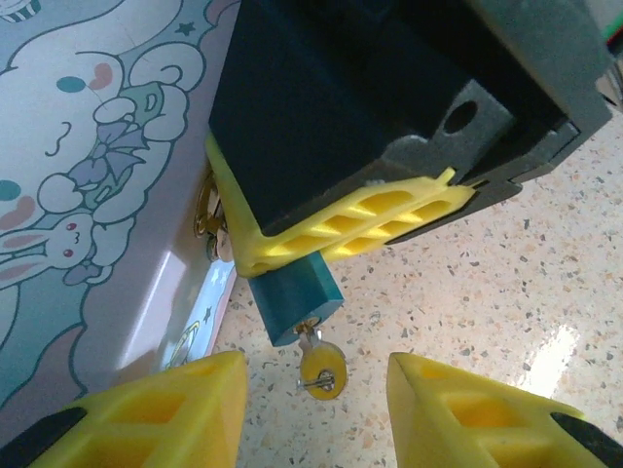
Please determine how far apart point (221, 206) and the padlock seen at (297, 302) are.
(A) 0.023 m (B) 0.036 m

(B) 0.036 m

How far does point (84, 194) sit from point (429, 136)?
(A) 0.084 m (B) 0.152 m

(A) 0.084 m

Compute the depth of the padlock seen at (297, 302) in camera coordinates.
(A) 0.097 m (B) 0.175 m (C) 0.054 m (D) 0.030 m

(A) 0.097 m

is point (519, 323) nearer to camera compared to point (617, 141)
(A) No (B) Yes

(B) Yes

